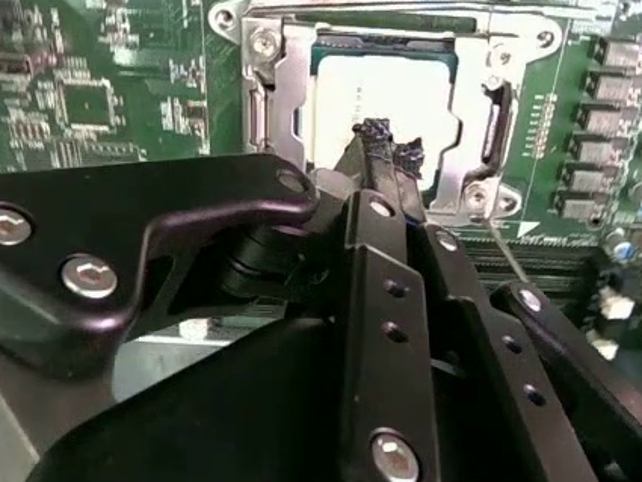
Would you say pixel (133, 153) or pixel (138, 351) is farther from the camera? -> pixel (138, 351)
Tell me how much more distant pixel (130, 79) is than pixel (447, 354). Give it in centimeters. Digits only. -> 8.5
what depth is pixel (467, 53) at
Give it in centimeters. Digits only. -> 16.7
